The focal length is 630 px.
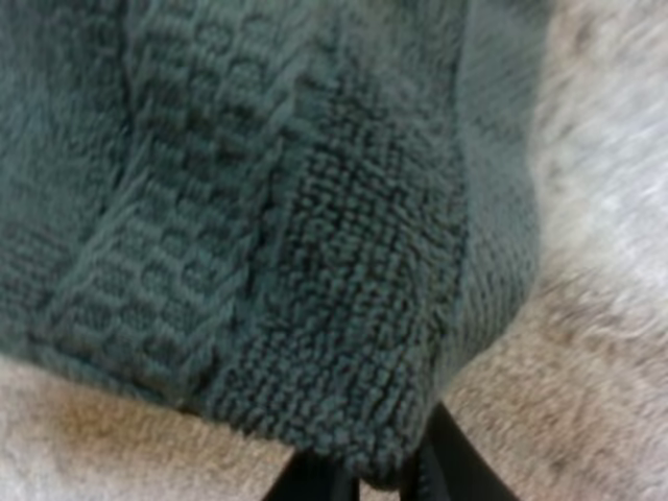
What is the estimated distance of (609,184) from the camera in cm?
14.8

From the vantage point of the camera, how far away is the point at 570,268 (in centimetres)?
15.2

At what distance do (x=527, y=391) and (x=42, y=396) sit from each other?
115mm

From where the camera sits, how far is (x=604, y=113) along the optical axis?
144mm

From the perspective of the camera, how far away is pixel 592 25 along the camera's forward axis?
0.14m

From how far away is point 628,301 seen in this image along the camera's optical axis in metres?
0.15

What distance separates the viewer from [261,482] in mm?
158

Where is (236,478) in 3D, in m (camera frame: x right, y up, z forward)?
(-0.026, -0.054, 0.157)

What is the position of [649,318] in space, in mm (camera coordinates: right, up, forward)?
(75, -14, 156)

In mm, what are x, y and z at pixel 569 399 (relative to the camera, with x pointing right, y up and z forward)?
(57, -35, 159)

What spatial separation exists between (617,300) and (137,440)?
0.392 ft

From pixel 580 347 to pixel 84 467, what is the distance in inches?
4.84

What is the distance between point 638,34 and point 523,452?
0.336 feet

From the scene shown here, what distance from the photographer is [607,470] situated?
165 mm

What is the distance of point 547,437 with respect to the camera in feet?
0.53

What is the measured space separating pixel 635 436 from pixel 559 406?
0.073 feet

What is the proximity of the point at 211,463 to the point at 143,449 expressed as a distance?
1.6 centimetres

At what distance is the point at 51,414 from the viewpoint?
14.8 centimetres
